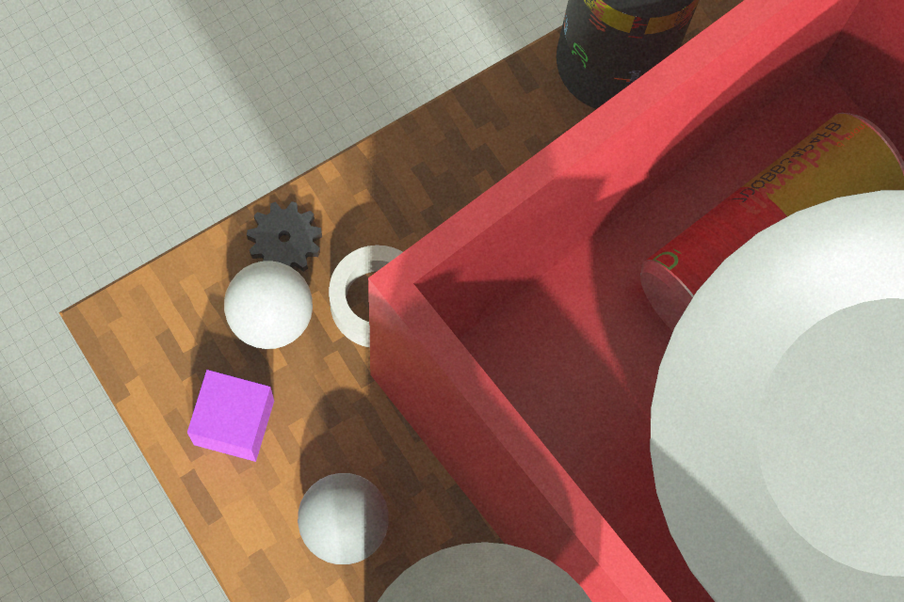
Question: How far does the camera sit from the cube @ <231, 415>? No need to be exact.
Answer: 82cm

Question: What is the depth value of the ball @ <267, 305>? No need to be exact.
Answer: 82cm

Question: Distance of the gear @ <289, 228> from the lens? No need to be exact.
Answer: 87cm

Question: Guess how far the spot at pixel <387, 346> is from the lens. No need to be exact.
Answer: 76cm

